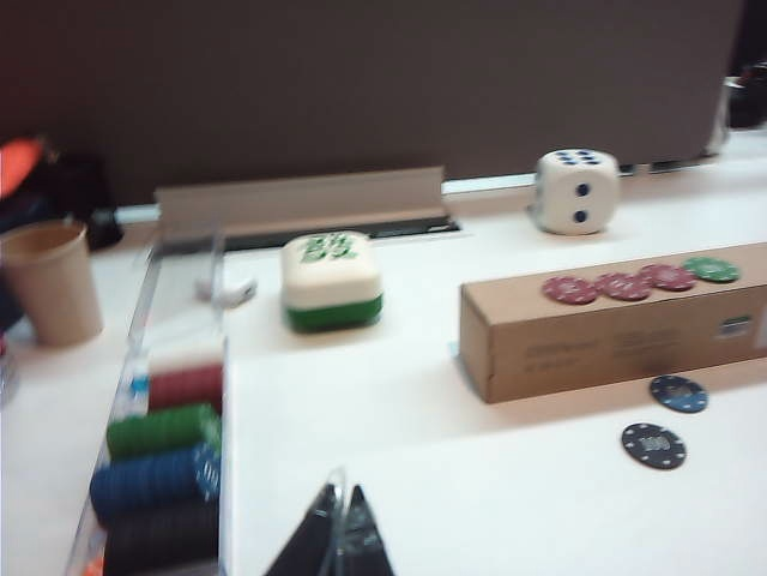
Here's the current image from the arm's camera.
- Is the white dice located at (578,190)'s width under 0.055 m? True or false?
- false
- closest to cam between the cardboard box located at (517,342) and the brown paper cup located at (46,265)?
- the cardboard box
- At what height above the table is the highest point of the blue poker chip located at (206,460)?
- ~0.041 m
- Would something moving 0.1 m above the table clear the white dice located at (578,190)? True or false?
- true
